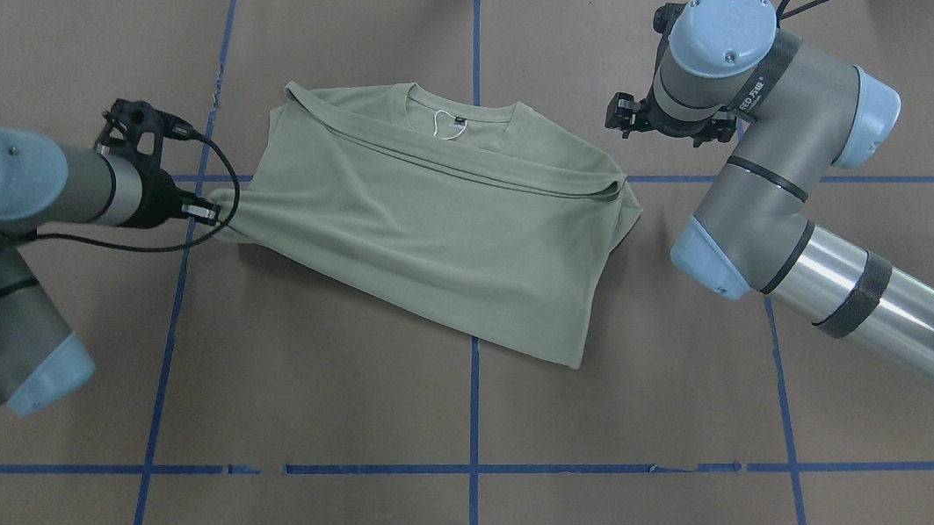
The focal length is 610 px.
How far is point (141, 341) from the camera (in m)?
0.810
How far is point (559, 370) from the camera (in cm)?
79.9
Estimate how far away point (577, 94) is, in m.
0.950
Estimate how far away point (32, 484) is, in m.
0.742
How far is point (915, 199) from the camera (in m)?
0.893
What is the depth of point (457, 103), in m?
0.937
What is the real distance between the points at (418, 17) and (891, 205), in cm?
77.3
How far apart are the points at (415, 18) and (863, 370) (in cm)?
83.2
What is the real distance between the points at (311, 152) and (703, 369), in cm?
62.6
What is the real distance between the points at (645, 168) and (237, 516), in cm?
71.1
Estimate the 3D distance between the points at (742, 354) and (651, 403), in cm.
14.3
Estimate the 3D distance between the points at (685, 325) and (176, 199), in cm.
64.9
